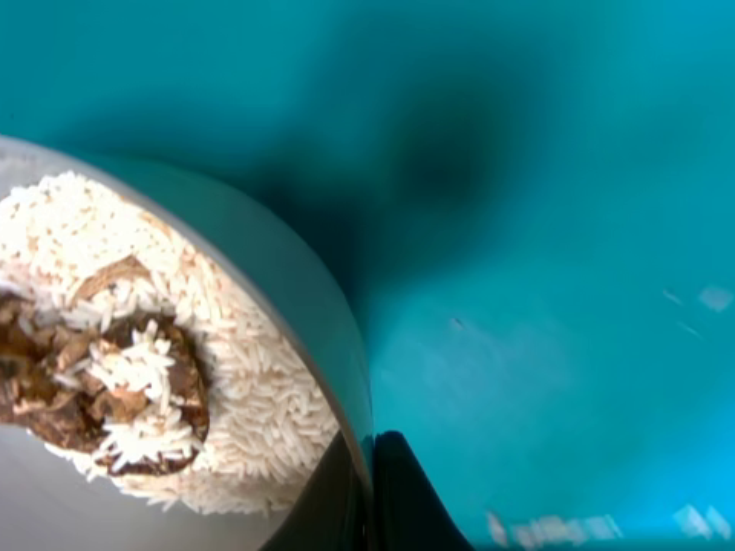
What's the camera's distance to the spot at <405, 524>?
A. 7 millimetres
B. 29 millimetres
C. 60 millimetres
D. 14 millimetres
C. 60 millimetres
Based on this photo, what's the distance between the spot at <726, 446> and the spot at <637, 462>?
A. 10 millimetres
B. 22 millimetres
B. 22 millimetres
How far into the scene is the spot at <542, 335>, counting from the camera?
A. 223 millimetres
B. 122 millimetres
C. 66 millimetres
B. 122 millimetres
Depth estimate for the spot at <726, 446>, please.
A. 204 millimetres
B. 125 millimetres
B. 125 millimetres
Quick one: depth of the spot at <637, 462>?
A. 81 millimetres
B. 31 millimetres
C. 131 millimetres
D. 50 millimetres
C. 131 millimetres
